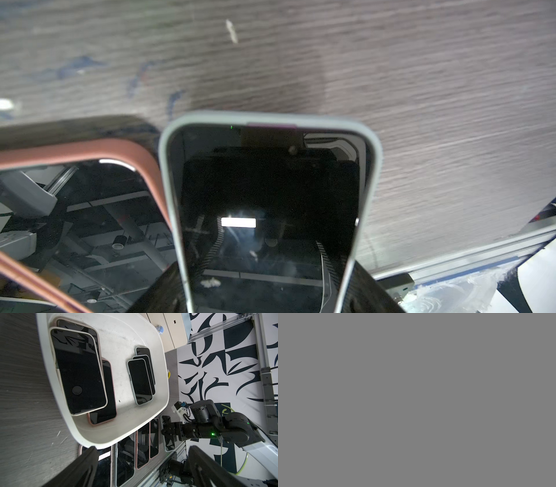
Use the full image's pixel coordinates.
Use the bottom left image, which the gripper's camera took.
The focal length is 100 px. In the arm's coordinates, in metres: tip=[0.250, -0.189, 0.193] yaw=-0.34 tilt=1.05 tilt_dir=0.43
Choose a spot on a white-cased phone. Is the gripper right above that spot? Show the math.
White-cased phone: at (78, 373)
Where the gripper would land: (90, 436)
Error right in the image ~ -0.018 m
Error up in the image ~ 0.106 m
Image right, in the arm's axes = (cos(yaw), sin(yaw)) = (cos(-0.34), sin(-0.34)) = (0.943, -0.333)
Image up, in the arm's axes = (-sin(yaw), cos(yaw)) = (0.333, 0.943)
Move = error right * image right + error up * image up = -0.018 * (0.943, -0.333) + 0.106 * (0.333, 0.943) = (0.018, 0.106) m
Target = tip + move = (0.250, -0.189) + (0.018, 0.106) = (0.268, -0.083) m
Distance to move = sqrt(0.018**2 + 0.106**2) = 0.108 m
Lined up (within 0.02 m)? 0.108 >= 0.02, so no
